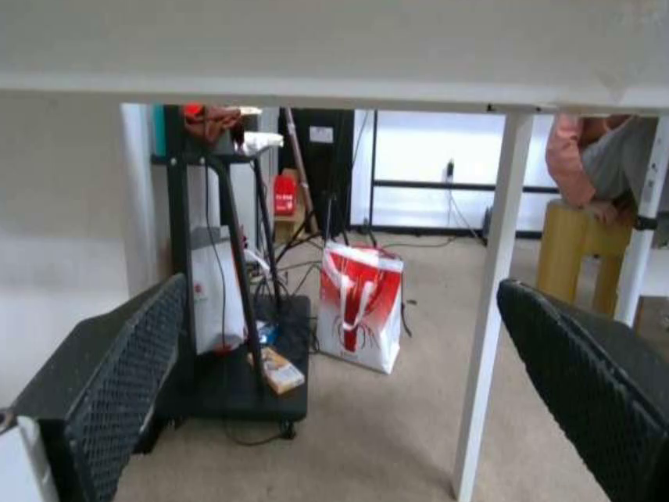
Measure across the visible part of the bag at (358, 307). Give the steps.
Physical size ≈ 28.6 cm
Opposite edges: (319, 305), (400, 310)
Apparent size = √((400 - 319)² + (310 - 305)²) = 81 px
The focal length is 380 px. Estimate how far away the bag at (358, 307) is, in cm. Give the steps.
Depth = focal length · physical size / apparent size = 380 · 28.6 / 81 = 134.2 cm
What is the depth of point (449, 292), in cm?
198.5
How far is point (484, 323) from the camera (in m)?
0.77
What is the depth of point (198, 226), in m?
1.15
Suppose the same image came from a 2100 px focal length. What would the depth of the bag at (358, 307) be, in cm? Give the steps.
Depth = focal length · physical size / apparent size = 2100 · 28.6 / 81 = 741.5 cm
